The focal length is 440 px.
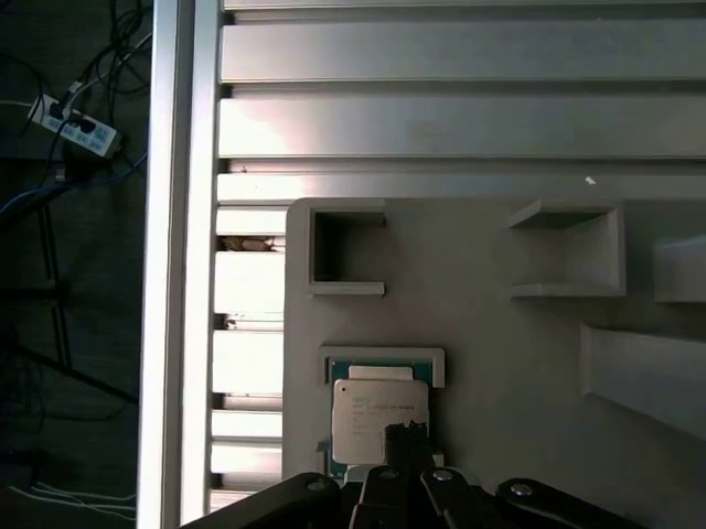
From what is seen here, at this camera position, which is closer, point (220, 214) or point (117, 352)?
point (220, 214)

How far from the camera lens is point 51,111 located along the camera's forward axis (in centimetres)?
105.8

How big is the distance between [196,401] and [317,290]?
0.100 metres

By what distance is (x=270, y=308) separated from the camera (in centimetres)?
22.3

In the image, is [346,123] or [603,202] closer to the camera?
[603,202]

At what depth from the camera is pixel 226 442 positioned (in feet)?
0.728

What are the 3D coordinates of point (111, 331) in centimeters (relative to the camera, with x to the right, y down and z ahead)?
(-59.1, 14.4, 107.4)

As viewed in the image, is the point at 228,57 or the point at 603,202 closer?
the point at 603,202

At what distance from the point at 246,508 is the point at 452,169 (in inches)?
7.02

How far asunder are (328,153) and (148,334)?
130 mm

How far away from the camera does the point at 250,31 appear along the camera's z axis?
8.96 inches

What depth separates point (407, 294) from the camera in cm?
21.2

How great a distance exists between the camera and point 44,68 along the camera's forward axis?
1100 mm

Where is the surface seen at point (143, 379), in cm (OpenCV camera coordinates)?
(-10.5, 5.4, 22.1)

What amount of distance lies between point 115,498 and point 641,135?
4.202ft

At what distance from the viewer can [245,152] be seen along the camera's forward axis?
226mm

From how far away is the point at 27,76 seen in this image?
3.619 feet

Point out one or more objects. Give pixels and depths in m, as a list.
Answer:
- cpu (367, 410): 0.196 m
